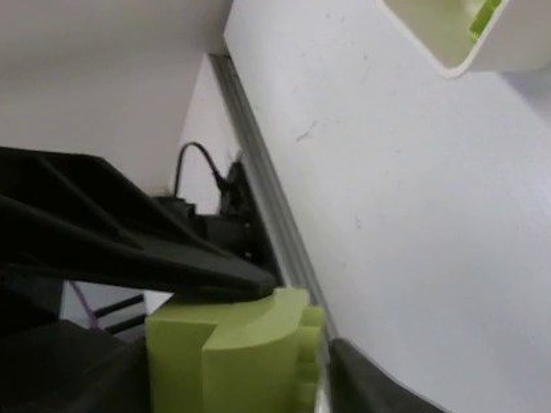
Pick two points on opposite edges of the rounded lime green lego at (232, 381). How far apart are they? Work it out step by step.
Actual size ≈ 4.3 cm
Edges: (151, 388), (319, 375)
Size in pixels = √((319 − 151)² + (388 − 375)²) = 169 px
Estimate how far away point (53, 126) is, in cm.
76.3
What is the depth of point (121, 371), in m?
0.11
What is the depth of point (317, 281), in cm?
49.7
